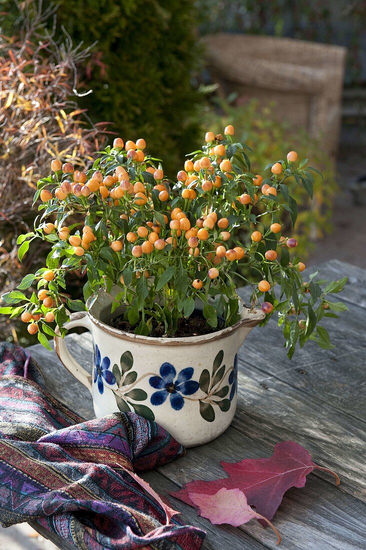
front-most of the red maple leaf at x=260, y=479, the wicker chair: red maple leaf
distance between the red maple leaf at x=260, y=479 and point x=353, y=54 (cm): 452
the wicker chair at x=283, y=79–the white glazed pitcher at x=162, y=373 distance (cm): 275
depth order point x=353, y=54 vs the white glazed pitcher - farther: point x=353, y=54
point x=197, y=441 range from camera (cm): 115
